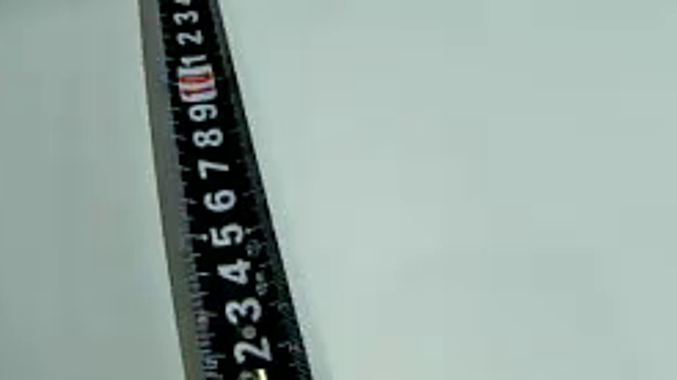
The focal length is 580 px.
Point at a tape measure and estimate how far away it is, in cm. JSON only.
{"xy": [232, 293], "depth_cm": 12.4}
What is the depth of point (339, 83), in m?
0.189
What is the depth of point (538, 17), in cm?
21.8
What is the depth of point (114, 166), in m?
0.164
